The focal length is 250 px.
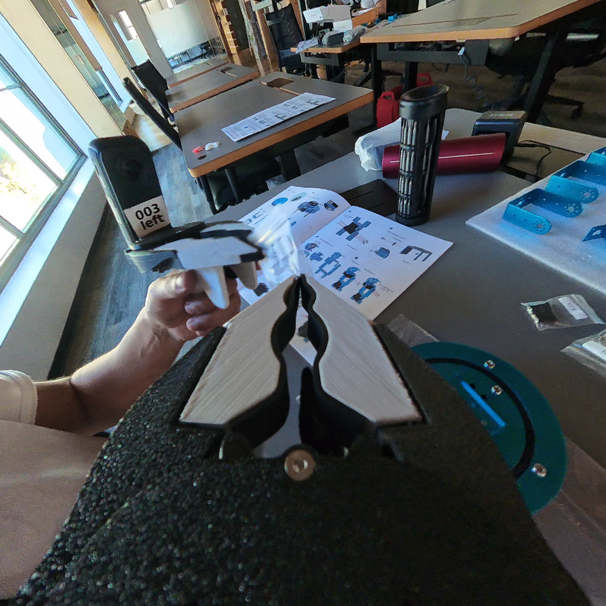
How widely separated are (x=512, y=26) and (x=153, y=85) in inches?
107.37

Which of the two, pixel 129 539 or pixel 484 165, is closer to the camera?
pixel 129 539

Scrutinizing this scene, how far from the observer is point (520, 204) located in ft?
1.264

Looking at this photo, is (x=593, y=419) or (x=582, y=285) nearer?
(x=593, y=419)

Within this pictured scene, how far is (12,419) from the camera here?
282mm

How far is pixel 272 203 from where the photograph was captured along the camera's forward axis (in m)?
0.599

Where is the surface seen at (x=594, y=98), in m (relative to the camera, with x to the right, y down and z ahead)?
(2.203, -1.551, 1.923)

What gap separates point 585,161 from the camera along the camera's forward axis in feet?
1.269

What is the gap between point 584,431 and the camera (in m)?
0.219

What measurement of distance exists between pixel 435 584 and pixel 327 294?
3.54 inches

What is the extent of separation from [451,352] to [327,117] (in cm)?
104.0

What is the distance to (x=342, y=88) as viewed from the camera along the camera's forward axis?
3.535 ft

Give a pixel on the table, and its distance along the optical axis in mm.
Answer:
(475,295), 327 mm

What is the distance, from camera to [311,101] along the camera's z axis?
3.460ft

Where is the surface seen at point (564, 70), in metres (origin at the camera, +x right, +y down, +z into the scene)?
(2.416, -2.150, 2.349)

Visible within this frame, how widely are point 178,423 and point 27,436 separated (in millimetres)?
353

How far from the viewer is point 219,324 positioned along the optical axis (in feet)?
0.865

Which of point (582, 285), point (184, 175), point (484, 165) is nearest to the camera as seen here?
point (582, 285)
